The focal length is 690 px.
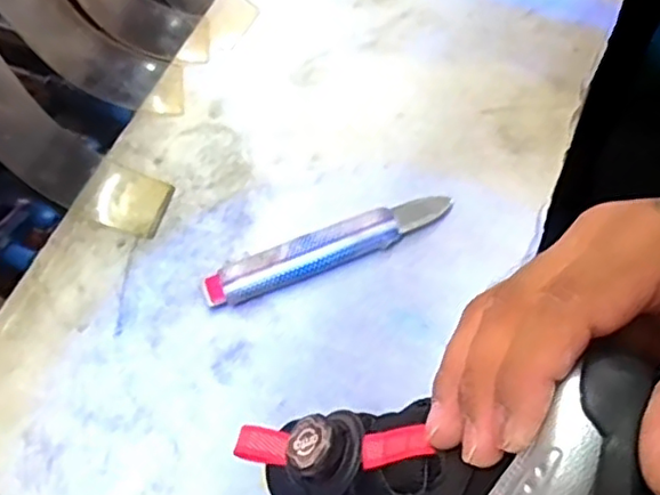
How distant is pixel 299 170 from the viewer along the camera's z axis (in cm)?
47.1

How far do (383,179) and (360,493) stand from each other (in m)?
0.244

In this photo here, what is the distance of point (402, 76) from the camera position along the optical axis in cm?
50.2

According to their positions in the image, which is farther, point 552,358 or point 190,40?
point 190,40

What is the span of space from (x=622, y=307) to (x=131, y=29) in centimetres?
39.8

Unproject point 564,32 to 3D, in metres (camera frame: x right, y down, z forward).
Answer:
(0.176, -0.161, 0.514)

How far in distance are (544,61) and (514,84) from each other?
32mm

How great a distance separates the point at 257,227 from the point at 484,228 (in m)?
0.149

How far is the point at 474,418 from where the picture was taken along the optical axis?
0.745 feet

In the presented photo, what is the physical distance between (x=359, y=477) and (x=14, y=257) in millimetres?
338

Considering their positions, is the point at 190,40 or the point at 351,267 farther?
the point at 190,40

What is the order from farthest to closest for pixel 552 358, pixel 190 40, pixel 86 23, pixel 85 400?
pixel 190 40
pixel 86 23
pixel 85 400
pixel 552 358

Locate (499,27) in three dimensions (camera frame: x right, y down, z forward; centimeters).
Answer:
(12.8, -16.6, 52.0)

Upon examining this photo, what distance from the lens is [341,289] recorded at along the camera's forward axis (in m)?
0.428

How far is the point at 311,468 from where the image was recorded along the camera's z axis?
271 millimetres

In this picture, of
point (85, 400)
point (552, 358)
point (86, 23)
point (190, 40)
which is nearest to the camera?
point (552, 358)

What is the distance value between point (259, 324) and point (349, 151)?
0.139 metres

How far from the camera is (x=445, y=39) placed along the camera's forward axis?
51.8 centimetres

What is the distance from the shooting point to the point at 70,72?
456 millimetres

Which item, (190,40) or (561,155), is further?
(190,40)

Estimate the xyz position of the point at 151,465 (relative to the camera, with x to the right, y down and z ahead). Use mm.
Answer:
(-101, 124, 390)

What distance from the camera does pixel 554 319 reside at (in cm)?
21.2

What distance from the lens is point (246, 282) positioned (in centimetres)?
42.4
